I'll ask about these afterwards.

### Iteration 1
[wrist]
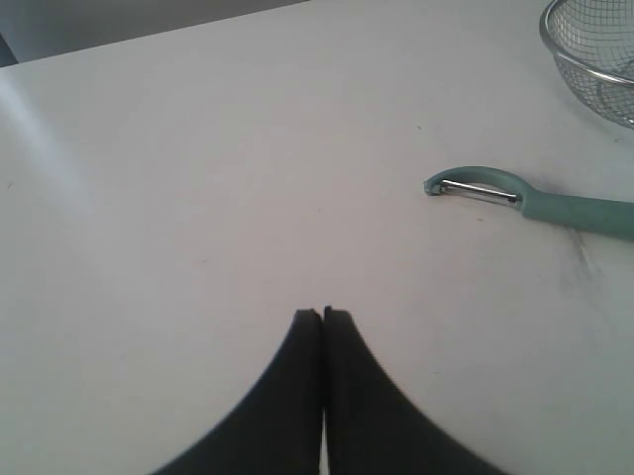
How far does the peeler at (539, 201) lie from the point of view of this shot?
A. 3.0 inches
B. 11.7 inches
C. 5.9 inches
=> B. 11.7 inches
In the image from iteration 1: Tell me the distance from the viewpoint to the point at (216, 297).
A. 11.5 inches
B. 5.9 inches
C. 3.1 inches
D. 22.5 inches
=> A. 11.5 inches
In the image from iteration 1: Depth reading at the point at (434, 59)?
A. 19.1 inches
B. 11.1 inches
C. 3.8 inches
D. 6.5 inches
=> A. 19.1 inches

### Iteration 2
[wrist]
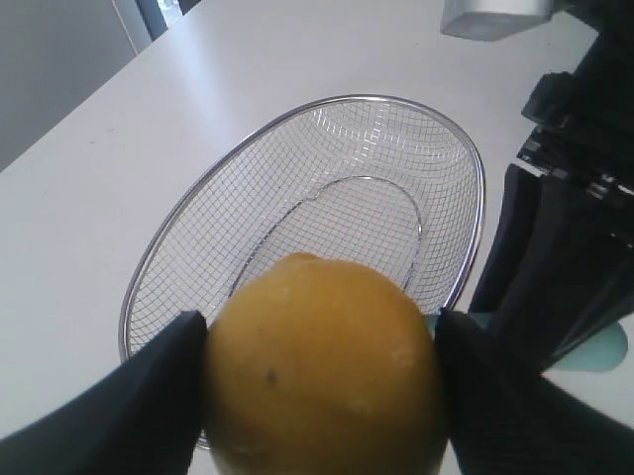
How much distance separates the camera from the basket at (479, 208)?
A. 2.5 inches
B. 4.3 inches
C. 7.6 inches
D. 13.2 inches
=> D. 13.2 inches
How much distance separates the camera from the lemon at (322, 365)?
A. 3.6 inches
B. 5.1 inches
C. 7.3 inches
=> A. 3.6 inches
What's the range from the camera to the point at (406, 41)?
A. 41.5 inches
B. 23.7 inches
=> B. 23.7 inches

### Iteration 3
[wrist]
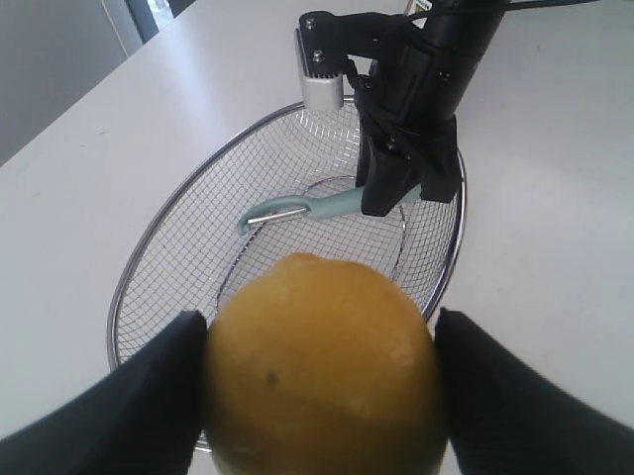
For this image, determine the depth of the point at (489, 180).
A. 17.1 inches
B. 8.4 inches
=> A. 17.1 inches
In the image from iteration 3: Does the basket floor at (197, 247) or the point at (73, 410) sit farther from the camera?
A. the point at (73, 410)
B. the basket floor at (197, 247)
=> B. the basket floor at (197, 247)
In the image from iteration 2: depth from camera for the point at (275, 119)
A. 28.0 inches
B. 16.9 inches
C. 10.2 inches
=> B. 16.9 inches
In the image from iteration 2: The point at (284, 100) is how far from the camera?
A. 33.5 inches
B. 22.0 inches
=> B. 22.0 inches
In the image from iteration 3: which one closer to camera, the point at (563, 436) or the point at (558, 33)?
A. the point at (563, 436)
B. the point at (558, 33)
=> A. the point at (563, 436)
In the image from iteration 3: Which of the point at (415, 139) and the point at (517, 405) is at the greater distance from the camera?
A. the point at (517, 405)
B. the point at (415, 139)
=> B. the point at (415, 139)
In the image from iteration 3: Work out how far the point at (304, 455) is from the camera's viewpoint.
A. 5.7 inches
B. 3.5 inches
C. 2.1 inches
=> B. 3.5 inches
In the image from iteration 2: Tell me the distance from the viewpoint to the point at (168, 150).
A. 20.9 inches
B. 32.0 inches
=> A. 20.9 inches
